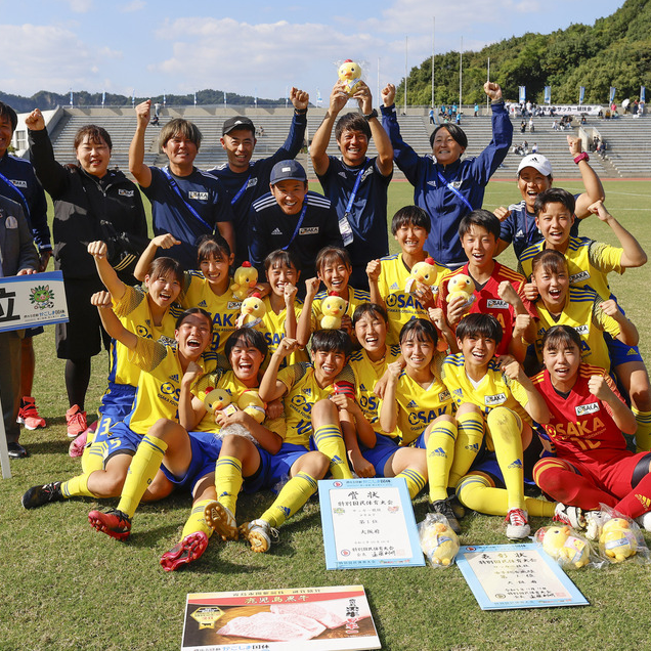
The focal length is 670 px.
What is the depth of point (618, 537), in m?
3.264
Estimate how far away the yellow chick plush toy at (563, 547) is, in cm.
322.3
